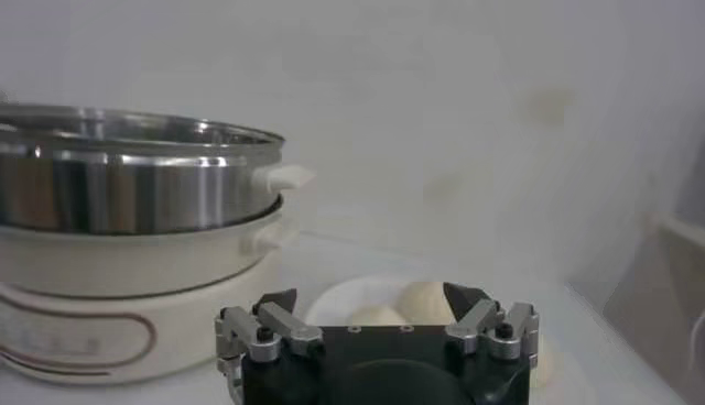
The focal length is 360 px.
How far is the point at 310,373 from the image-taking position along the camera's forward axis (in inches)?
5.34

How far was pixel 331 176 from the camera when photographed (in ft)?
2.37

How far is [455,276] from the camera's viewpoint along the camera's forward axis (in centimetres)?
67.1

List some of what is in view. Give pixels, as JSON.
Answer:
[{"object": "baozi", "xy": [423, 298]}, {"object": "steamer", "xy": [138, 221]}, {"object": "plate", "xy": [332, 298]}]

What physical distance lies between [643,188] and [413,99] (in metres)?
0.44

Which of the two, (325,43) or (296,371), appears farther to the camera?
(325,43)

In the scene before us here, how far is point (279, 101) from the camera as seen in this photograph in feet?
2.34

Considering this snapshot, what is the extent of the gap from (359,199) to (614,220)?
18.37 inches

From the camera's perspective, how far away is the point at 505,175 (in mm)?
670

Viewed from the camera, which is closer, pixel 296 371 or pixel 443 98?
pixel 296 371

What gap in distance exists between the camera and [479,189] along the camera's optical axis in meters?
0.68

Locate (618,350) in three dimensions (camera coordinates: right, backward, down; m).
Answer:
(0.380, -0.519, 0.204)

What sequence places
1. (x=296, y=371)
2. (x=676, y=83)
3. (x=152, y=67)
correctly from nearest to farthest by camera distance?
(x=296, y=371)
(x=676, y=83)
(x=152, y=67)

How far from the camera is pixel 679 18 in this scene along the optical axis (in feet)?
1.93

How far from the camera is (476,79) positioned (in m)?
0.65

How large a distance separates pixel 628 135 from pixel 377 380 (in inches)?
27.91

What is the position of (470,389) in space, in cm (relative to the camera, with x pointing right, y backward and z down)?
(4.1, -12.9, 6.4)

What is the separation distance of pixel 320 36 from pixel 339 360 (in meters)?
0.67
